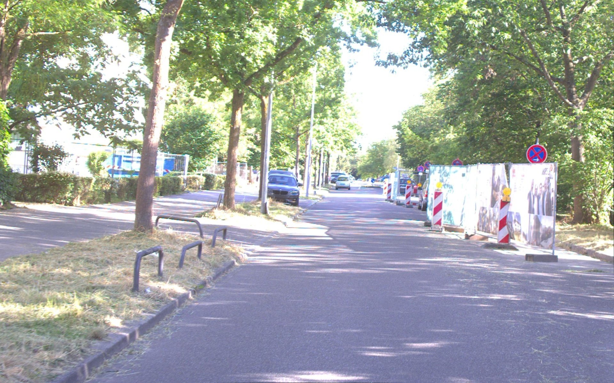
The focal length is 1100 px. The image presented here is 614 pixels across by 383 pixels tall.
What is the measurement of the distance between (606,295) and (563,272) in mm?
3703

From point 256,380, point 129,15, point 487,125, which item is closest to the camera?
point 256,380

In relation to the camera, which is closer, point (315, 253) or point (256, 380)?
point (256, 380)

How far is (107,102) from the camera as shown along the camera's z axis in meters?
37.0

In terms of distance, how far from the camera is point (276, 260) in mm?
19566

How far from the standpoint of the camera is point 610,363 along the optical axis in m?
9.32

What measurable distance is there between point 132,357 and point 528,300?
6.54 metres

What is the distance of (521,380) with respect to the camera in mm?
8414

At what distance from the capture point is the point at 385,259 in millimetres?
20442

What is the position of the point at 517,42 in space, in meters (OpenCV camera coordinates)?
(7.96, -5.41, 41.01)

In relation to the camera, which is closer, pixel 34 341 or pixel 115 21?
pixel 34 341

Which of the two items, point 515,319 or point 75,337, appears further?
point 515,319

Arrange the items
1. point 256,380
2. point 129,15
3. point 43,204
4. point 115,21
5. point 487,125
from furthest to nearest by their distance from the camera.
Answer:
point 487,125 → point 129,15 → point 43,204 → point 115,21 → point 256,380

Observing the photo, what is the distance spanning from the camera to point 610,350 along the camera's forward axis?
9999 mm

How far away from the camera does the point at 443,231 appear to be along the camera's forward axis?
30899 mm

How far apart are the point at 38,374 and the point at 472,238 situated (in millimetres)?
22040

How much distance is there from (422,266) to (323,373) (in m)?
10.6

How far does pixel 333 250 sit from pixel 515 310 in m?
9.20

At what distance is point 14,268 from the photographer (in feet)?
44.7

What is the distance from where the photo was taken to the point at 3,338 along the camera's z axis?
8.37 m

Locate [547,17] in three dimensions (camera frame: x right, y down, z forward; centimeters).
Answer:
(896, -628, 4058)

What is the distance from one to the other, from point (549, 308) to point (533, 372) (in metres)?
4.43

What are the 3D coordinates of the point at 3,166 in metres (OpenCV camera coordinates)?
(-7.28, -0.51, 26.45)
